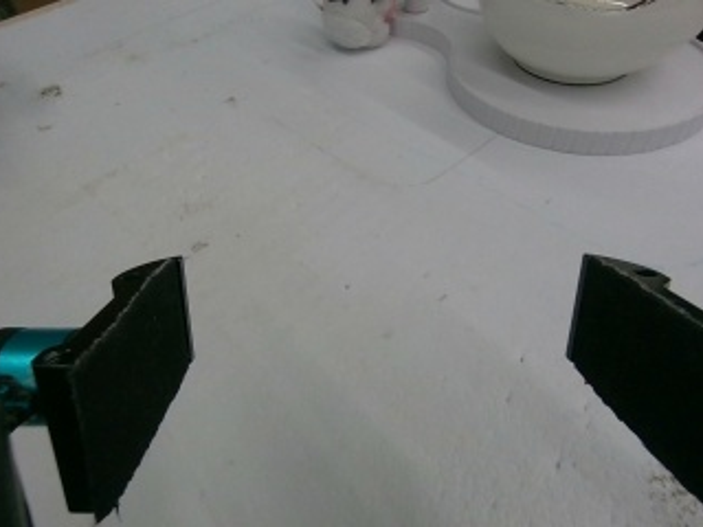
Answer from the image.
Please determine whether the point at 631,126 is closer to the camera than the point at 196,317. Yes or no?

No.

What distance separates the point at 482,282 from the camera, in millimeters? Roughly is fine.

219

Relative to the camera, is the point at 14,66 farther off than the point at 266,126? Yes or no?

Yes.

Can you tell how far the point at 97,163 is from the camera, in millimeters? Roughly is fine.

298

